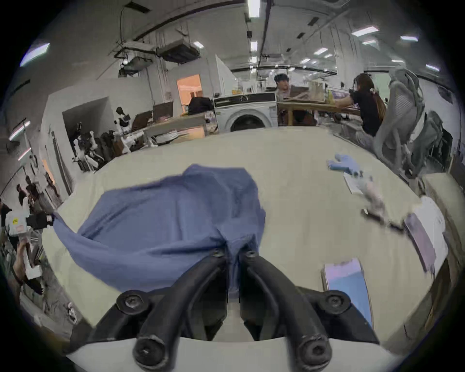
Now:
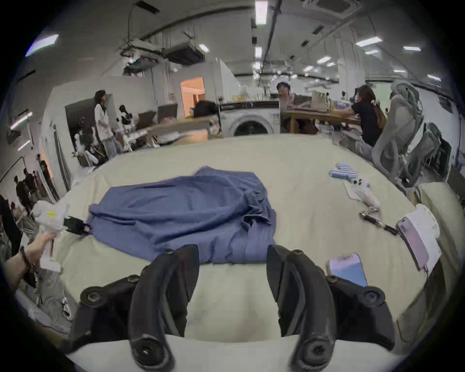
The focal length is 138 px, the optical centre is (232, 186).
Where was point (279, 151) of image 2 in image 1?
[275, 144]
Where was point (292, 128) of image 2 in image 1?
[290, 120]
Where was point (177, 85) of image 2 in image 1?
[174, 83]
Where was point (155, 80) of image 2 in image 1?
[151, 80]
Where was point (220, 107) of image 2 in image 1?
[214, 103]
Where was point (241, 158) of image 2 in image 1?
[234, 154]
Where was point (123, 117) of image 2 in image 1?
[120, 119]
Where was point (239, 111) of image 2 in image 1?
[235, 105]
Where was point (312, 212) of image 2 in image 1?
[308, 210]
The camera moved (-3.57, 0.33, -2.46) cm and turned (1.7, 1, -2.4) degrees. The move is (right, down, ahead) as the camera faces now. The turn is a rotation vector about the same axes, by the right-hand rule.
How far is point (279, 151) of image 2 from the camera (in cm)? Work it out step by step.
Same point in image 1: (275, 144)
Lens distortion: small
Without the rotation = (275, 144) rotated by (-1.7, -1, 2.4) degrees = (274, 150)
Parallax in x = 274 - 279 = -5 px, too small to triangulate
Depth: about 64.3 cm
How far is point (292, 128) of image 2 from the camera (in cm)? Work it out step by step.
Same point in image 1: (290, 120)
Lens distortion: too large to triangulate
Depth: about 123.0 cm
